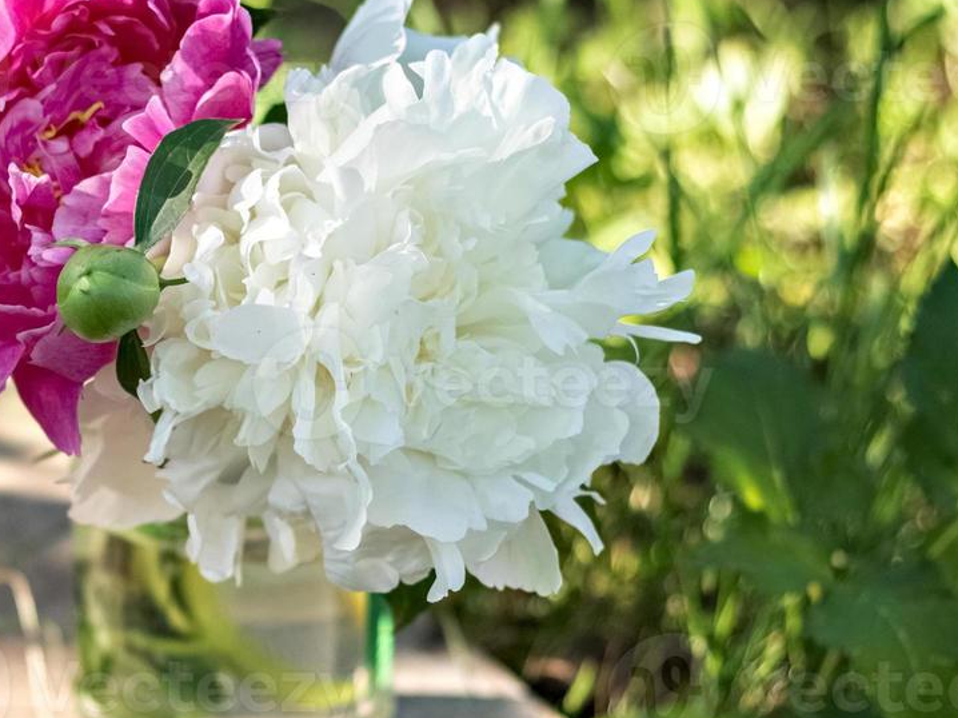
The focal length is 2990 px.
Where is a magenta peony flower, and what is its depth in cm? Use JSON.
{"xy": [26, 155], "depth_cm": 73.4}
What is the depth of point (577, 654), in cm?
108.9
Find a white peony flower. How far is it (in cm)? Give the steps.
Pixel: (388, 327)
Edge pixels: (288, 562), (494, 39)
Span in the image = sqrt((494 - 288)^2 + (562 - 39)^2) = 562 px
True span ≈ 13.6 cm
Distance from the camera = focal length * true span / span in the image = 2990 * 13.6 / 562 = 72.4 cm
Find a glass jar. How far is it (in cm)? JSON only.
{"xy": [227, 677], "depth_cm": 91.2}
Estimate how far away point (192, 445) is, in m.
0.745
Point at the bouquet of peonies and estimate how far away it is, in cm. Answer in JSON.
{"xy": [87, 203], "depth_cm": 72.7}
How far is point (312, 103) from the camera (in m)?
0.731
